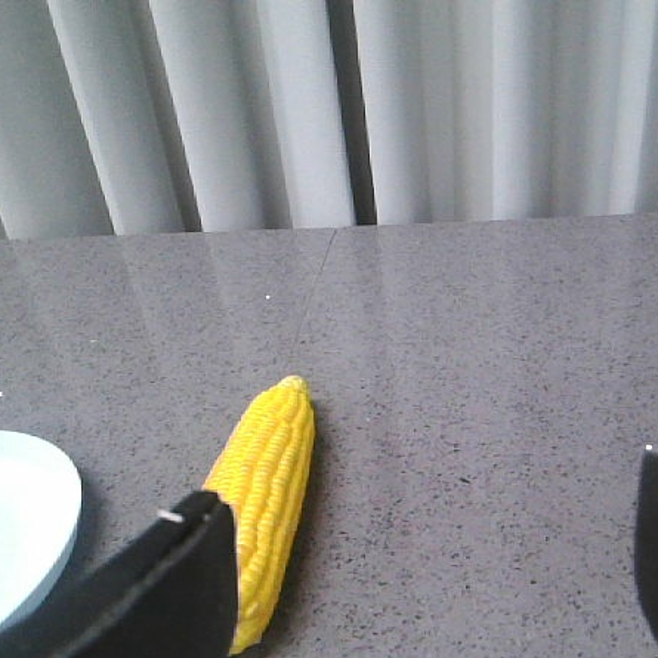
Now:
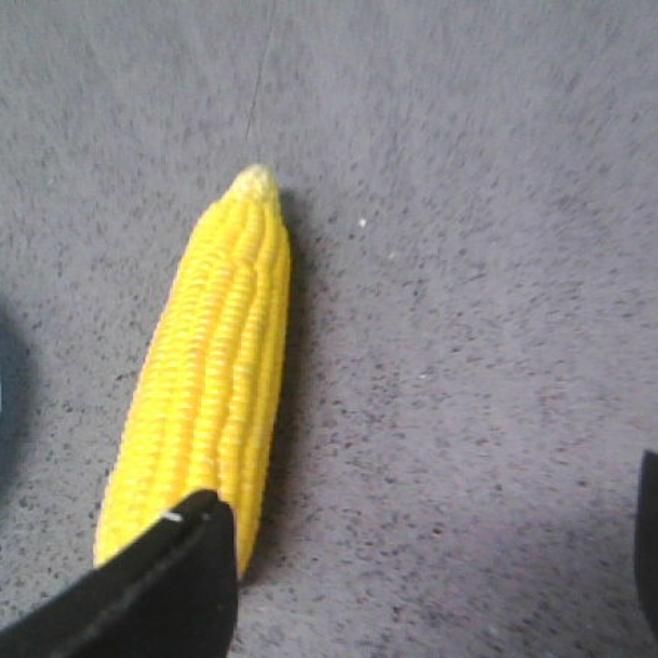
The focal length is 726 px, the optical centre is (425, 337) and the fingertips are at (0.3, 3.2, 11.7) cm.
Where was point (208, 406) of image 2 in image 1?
[253, 498]
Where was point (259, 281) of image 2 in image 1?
[294, 433]
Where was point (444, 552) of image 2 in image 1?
[423, 631]
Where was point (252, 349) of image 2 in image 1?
[286, 471]
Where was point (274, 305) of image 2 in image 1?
[303, 451]
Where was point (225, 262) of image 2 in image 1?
[271, 418]
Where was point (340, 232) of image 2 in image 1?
[351, 425]
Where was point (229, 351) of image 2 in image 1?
[271, 468]
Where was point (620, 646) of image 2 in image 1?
out of view
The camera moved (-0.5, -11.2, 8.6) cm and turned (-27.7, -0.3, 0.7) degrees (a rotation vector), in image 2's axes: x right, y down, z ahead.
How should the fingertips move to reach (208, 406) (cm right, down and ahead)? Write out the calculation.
Match in image 1: (253, 498)
Lens distortion: small
Corrected for the turn = (253, 498) rotated by (27.7, 0.3, -0.7) degrees = (255, 142)
Disparity in y = 142 - 406 = -264 px
Pixels from centre = 142 - 337 = -195 px
Depth = (focal length * move down - pixels from centre * move ahead) / disparity = (726 * (-11.2) - (-195) * 8.6) / (-264) = (-8131.2 - (-1677)) / (-264) = -6454.2 / (-264) = 24.4 cm
Right of the camera = (x - centre x) * depth / focal length = (208 - 425) * 24.4 / 726 = -7.3 cm
Down from the camera = (y - centre y) * depth / focal length = (406 - 337) * 24.4 / 726 = 2.3 cm
Offset = (right, down, depth) - fingertips = (-7.3, 2.3, 24.4) - (0.3, 3.2, 11.7) = (-7.6, -0.9, 12.7) cm
Would closing now pinch that exact spot? no
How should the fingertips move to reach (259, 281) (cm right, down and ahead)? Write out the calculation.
Match in image 1: (294, 433)
Lens distortion: small
Corrected for the turn = (294, 433) rotated by (27.7, 0.3, -0.7) degrees = (290, 72)
Disparity in y = 72 - 281 = -209 px
Pixels from centre = 72 - 337 = -265 px
Depth = (focal length * move down - pixels from centre * move ahead) / disparity = (726 * (-11.2) - (-265) * 8.6) / (-209) = (-8131.2 - (-2279)) / (-209) = -5852.2 / (-209) = 28.0 cm
Right of the camera = (x - centre x) * depth / focal length = (259 - 425) * 28.0 / 726 = -6.4 cm
Down from the camera = (y - centre y) * depth / focal length = (281 - 337) * 28.0 / 726 = -2.2 cm
Offset = (right, down, depth) - fingertips = (-6.4, -2.2, 28.0) - (0.3, 3.2, 11.7) = (-6.7, -5.4, 16.3) cm
Would closing now pinch that exact spot? no
